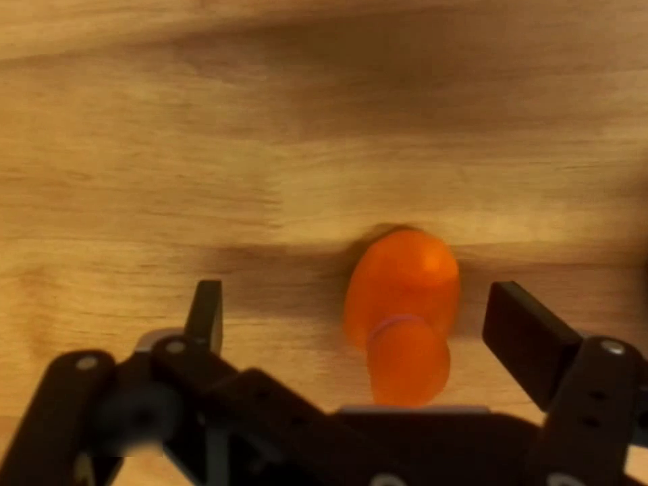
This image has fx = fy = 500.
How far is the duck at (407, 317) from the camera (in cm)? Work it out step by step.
Actual size ~ 3.5 cm
Edges: (344, 309), (453, 324)
Apparent size = sqrt((453 - 344)**2 + (324 - 309)**2) = 110 px
Depth = focal length * actual size / apparent size = 500 * 3.5 / 110 = 15.9 cm
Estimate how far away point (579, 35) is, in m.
0.14
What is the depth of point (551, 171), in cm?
16.1
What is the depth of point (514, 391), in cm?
19.8
